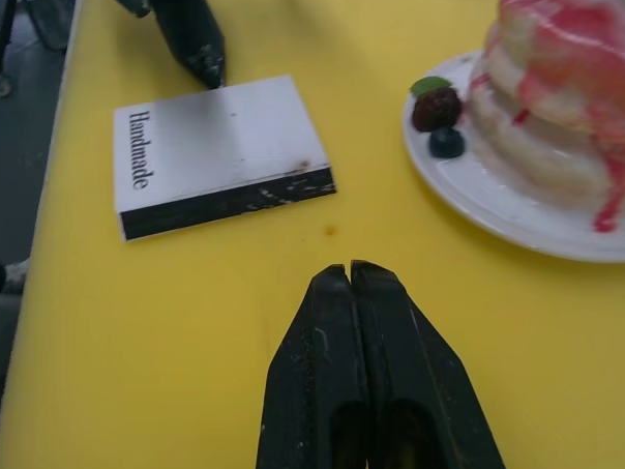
[request] How far into the scene is the spot at pixel column 136, row 91, counting from the camera, in cm? A rough figure will do.
[reply] 21 centimetres
[request] What is the distance between the camera and the spot at pixel column 85, row 230, in cm? A rough figure will do.
[reply] 16 centimetres
[request] Could you estimate how far the spot at pixel column 284, row 128 is from the camera, in cm? A rough figure will do.
[reply] 18 centimetres
